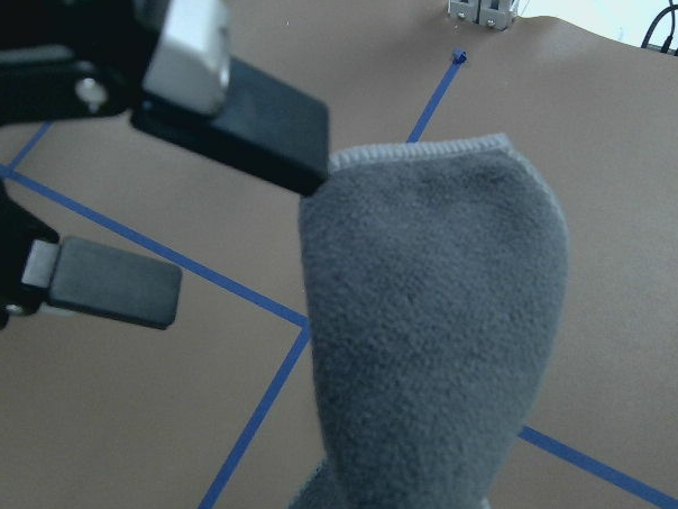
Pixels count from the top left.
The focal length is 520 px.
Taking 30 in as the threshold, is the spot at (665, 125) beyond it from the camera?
No.
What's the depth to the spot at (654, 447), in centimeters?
Roughly 37.1 cm.
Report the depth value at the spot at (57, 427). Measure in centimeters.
Roughly 44.0 cm.
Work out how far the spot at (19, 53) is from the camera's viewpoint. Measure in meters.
Roughly 0.109 m.
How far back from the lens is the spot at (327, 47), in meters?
Roughly 0.585 m.
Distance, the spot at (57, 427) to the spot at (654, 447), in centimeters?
Roughly 47.1 cm.
